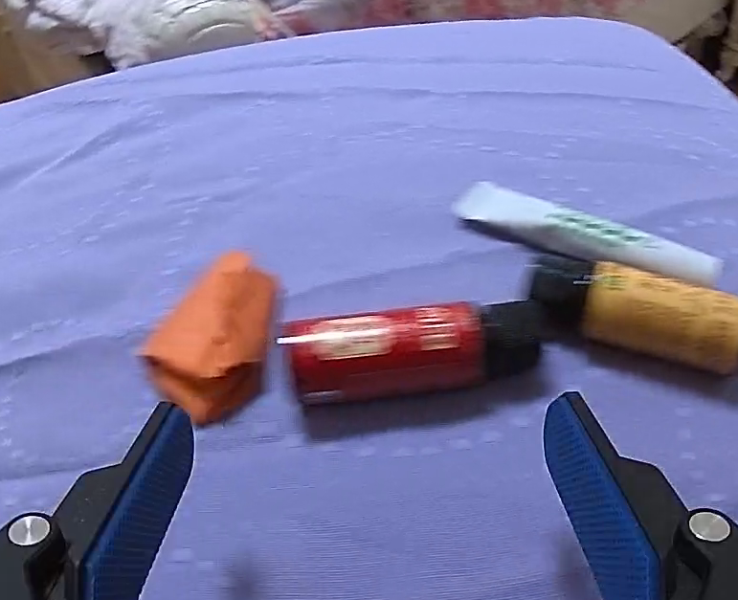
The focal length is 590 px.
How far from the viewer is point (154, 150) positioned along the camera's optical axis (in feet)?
0.859

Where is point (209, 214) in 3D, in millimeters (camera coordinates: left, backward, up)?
(63, -224, 33)

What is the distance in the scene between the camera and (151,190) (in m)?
0.239

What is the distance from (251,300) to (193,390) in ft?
0.110

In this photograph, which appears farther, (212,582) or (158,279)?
(158,279)

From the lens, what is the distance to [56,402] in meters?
0.168

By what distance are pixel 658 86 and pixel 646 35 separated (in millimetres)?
81

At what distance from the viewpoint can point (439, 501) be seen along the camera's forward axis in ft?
0.465

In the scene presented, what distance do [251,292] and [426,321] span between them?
0.192 ft

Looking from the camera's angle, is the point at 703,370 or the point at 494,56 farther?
the point at 494,56

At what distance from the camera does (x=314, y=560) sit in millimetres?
134

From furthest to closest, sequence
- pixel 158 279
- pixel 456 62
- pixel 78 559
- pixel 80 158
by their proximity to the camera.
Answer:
pixel 456 62
pixel 80 158
pixel 158 279
pixel 78 559

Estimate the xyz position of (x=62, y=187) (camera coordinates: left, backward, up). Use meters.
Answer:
(0.146, -0.248, 0.052)

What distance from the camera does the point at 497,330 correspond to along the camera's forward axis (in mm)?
154

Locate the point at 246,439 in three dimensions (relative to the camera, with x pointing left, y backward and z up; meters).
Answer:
(0.034, -0.158, -0.039)

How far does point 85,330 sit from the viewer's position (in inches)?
7.40

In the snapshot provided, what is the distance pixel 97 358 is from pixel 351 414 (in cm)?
8.8

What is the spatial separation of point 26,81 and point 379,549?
1.679 metres

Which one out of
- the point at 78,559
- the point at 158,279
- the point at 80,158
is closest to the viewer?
the point at 78,559

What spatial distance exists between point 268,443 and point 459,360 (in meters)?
0.057

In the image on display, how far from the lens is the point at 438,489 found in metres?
0.144

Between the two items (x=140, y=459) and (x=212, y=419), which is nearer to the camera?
(x=140, y=459)

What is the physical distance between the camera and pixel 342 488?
14.6cm
